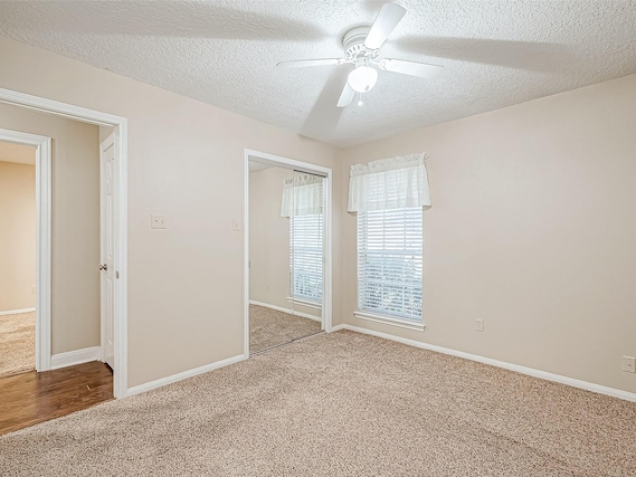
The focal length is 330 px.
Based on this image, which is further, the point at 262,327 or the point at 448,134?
the point at 262,327

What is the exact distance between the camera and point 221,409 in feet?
7.69

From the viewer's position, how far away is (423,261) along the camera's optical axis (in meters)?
3.65

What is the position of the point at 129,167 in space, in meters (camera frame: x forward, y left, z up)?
(2.58, 1.45, 0.55)

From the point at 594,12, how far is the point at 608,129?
116 centimetres

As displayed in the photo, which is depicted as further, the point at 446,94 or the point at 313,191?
the point at 313,191

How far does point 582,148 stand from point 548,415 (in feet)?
6.78

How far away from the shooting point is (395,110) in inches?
122

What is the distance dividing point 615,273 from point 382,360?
2.04 meters

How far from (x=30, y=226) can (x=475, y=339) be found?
6.78 m

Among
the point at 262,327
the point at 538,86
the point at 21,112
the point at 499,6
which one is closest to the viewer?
the point at 499,6

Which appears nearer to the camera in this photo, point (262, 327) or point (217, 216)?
point (217, 216)

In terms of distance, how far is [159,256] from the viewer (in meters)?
2.74

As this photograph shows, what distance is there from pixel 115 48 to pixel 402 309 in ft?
11.6

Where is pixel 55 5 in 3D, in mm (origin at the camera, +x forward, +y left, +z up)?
(1768, 1377, 1226)

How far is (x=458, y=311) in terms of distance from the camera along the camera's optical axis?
3.38 metres

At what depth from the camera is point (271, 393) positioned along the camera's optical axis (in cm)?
257

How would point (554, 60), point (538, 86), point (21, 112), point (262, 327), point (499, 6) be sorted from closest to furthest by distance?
point (499, 6), point (554, 60), point (538, 86), point (21, 112), point (262, 327)

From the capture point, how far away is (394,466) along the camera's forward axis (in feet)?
5.71

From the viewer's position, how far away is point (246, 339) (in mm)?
3341

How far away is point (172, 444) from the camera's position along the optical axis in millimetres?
1957

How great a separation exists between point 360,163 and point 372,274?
56.1 inches

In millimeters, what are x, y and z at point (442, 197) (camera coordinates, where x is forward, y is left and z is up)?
(3494, -1324, 440)
